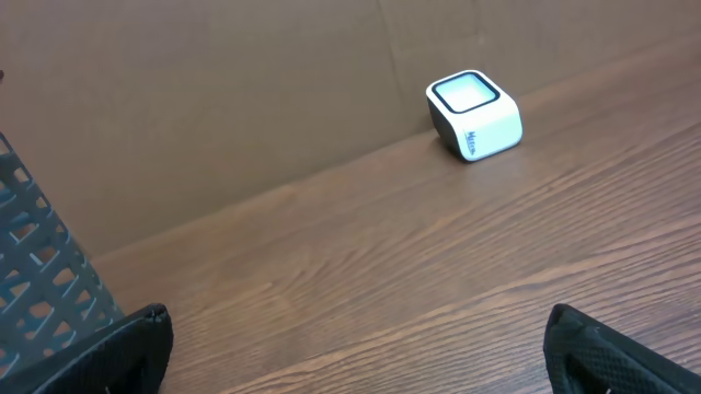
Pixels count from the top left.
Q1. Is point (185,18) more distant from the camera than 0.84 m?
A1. no

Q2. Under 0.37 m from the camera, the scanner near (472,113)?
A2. no

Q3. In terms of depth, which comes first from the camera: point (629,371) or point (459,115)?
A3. point (629,371)

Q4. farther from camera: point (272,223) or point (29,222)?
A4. point (272,223)

